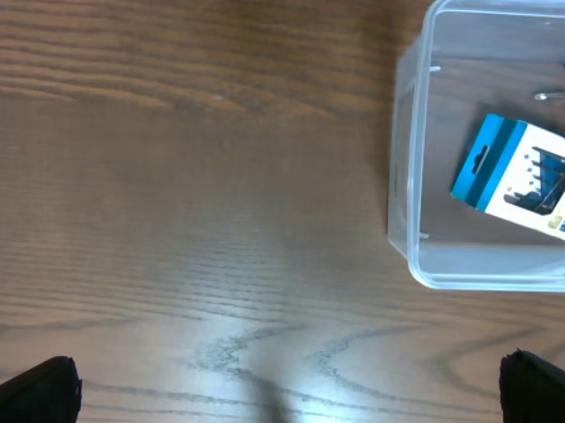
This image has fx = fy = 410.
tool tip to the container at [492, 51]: 0.35m.
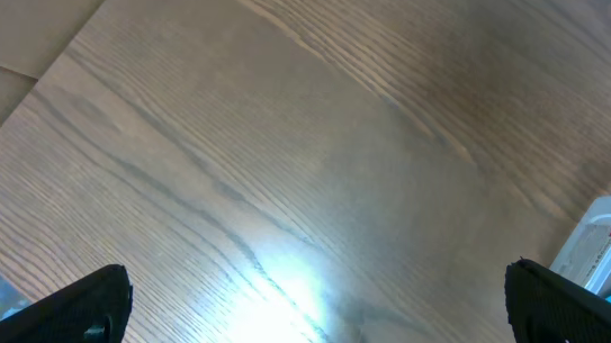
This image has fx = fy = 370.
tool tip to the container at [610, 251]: 0.33m.
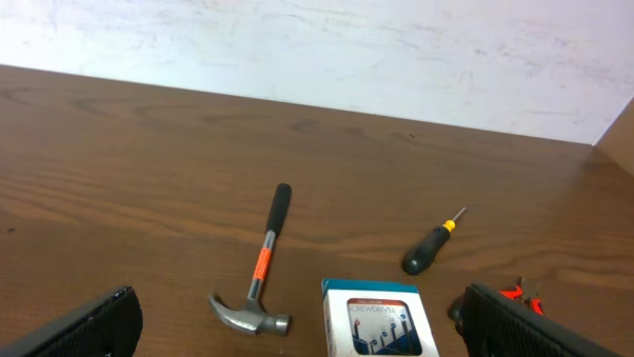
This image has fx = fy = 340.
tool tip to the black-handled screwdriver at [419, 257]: 0.25m.
